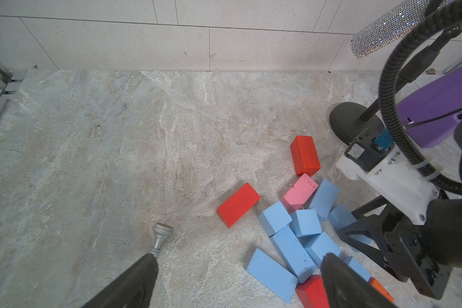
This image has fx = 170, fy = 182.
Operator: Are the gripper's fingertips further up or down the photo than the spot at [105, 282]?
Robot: Up.
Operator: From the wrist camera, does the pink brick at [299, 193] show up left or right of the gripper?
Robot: right
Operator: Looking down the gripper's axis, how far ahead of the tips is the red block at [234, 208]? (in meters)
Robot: 0.117
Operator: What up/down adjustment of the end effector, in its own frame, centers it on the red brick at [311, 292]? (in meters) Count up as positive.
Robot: -0.117
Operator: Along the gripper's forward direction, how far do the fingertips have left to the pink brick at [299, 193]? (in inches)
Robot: 5.7
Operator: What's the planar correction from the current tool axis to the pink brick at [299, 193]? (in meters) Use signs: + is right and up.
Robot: [0.088, -0.068]
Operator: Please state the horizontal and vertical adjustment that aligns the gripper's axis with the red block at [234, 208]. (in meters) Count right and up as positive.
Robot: [-0.008, -0.070]
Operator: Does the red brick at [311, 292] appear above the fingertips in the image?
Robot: No.
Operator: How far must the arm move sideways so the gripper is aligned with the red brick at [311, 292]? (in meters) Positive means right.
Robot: 0.078
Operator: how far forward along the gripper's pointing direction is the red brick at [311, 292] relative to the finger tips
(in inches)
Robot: 1.8
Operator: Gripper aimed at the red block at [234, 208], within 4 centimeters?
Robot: No.
